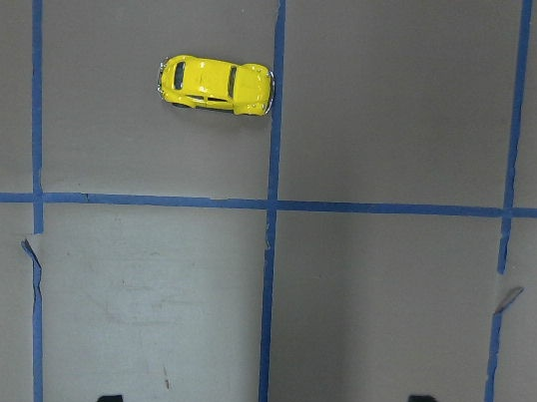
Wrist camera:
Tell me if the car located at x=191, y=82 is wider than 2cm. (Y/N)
Y
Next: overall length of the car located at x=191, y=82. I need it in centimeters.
11.1cm
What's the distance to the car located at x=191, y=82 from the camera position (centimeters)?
43.5cm
